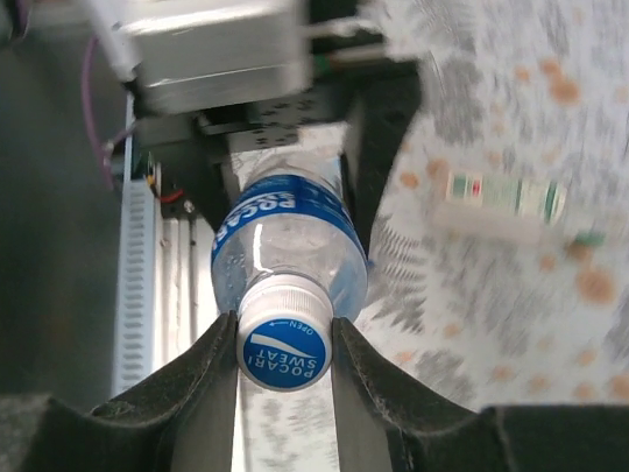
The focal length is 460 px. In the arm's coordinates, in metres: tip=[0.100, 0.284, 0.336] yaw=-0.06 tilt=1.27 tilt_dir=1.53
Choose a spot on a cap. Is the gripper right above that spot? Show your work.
Cap: at (284, 351)
Going straight down, the gripper lands at: (286, 325)
Offset right in the picture ≈ 0.002 m
Offset up in the picture ≈ -0.017 m
Picture right, in the arm's axes = (cos(yaw), sin(yaw)) = (cos(-0.06), sin(-0.06)) = (0.998, -0.060)
Picture up, in the arm's axes = (-sin(yaw), cos(yaw)) = (0.060, 0.998)
Move = offset right * picture right + offset up * picture up = 0.002 * (0.998, -0.060) + (-0.017) * (0.060, 0.998) = (0.001, -0.017) m
Goal = tip + move = (0.100, 0.284) + (0.001, -0.017) = (0.101, 0.267) m
Length of the move = sqrt(0.001^2 + (-0.017)^2) = 0.017 m
Lined up (within 0.02 m)? 0.017 < 0.02, so yes
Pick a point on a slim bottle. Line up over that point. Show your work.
Slim bottle: at (506, 198)
Going straight down, the gripper lands at: (286, 325)
Offset right in the picture ≈ 0.203 m
Offset up in the picture ≈ 0.202 m
Picture right, in the arm's axes = (cos(yaw), sin(yaw)) = (cos(-0.06), sin(-0.06)) = (0.998, -0.060)
Picture up, in the arm's axes = (-sin(yaw), cos(yaw)) = (0.060, 0.998)
Move = offset right * picture right + offset up * picture up = 0.203 * (0.998, -0.060) + 0.202 * (0.060, 0.998) = (0.215, 0.189) m
Goal = tip + move = (0.100, 0.284) + (0.215, 0.189) = (0.315, 0.473) m
Length of the move = sqrt(0.215^2 + 0.189^2) = 0.286 m
Lined up before the move (within 0.02 m)? 0.286 >= 0.02, so no
